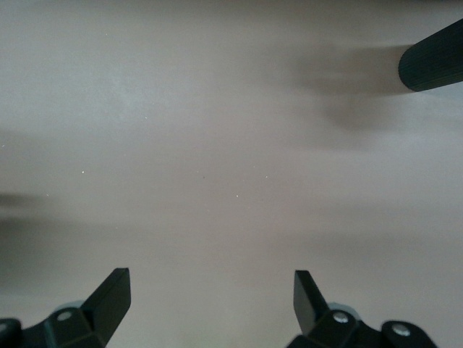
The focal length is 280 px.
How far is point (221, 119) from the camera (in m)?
0.599
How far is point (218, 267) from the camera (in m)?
0.650
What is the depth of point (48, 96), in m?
0.605
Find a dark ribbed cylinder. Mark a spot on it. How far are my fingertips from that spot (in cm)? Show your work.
Where the fingertips would meet: pixel (214, 277), depth ~ 16.4 cm
Dark ribbed cylinder: pixel (431, 64), depth ~ 44.6 cm
Ahead = object depth - fingertip depth = 44.6 - 16.4 = 28.2 cm
Right of the fingertips ~ 32.9 cm
Down from the fingertips ~ -23.7 cm
Straight-line distance = sqrt(ahead**2 + right**2 + down**2) = sqrt(28.2**2 + 32.9**2 + (-23.7)**2) = 49.4 cm
